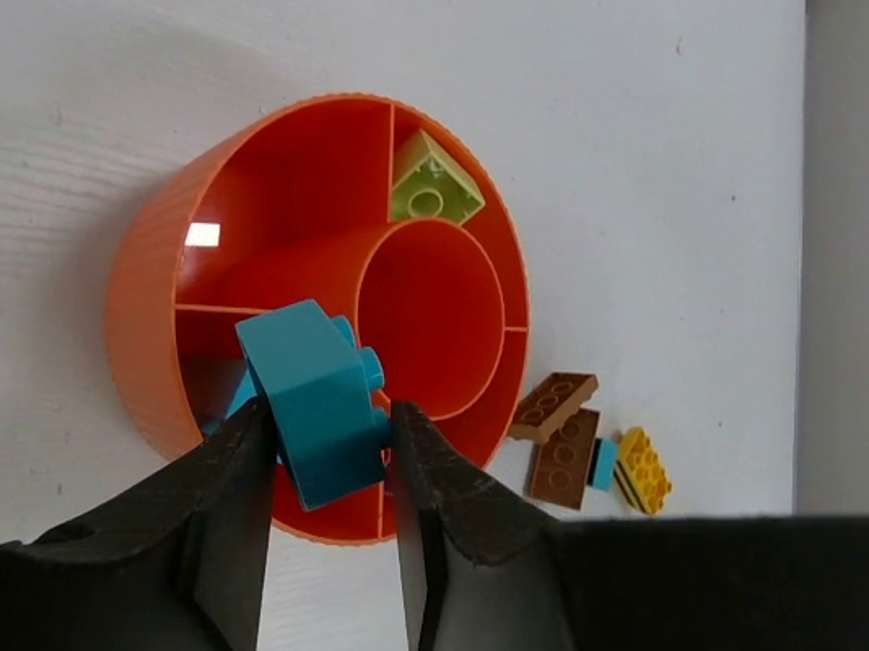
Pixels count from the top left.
The distance of the yellow-green brick at (433, 187) from the orange dish at (148, 292) is about 10 centimetres.
Judging from the image, the teal brick at (314, 401) is about 4 centimetres long.
